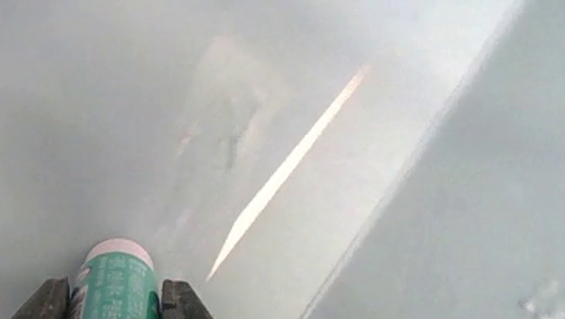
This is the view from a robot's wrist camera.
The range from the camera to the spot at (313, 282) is 17.2 cm.
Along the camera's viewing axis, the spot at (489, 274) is 18.1 cm out.
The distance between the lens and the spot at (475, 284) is 18.0 cm.
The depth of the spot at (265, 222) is 16.9 cm.
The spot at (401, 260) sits 17.6 cm from the camera.
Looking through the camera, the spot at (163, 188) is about 16.4 cm away.
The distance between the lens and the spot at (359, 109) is 17.0 cm.
